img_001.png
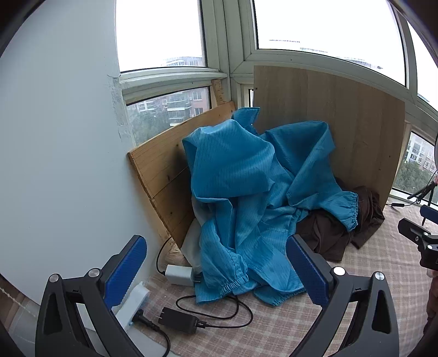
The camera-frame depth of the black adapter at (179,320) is 22.3 centimetres.
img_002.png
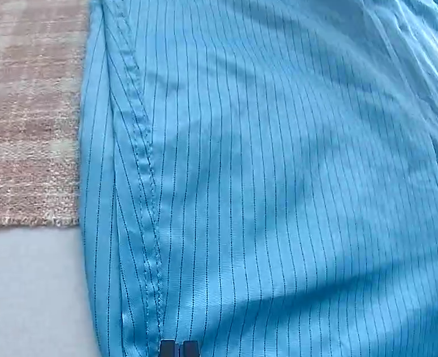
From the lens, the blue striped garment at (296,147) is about 16.5 centimetres away.
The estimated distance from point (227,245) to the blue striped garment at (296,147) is 6.3 centimetres.
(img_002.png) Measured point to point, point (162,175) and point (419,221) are 14.2 centimetres apart.
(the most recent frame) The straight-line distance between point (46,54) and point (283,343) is 18.3 centimetres.
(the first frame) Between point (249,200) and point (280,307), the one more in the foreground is point (280,307).
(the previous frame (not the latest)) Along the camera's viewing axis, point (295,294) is 26.7 centimetres out.
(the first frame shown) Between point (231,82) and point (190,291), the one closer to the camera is point (190,291).
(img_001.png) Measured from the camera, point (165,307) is 24.3 centimetres away.
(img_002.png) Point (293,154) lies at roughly 16.3 centimetres from the camera.
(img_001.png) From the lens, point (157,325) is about 23.2 centimetres away.
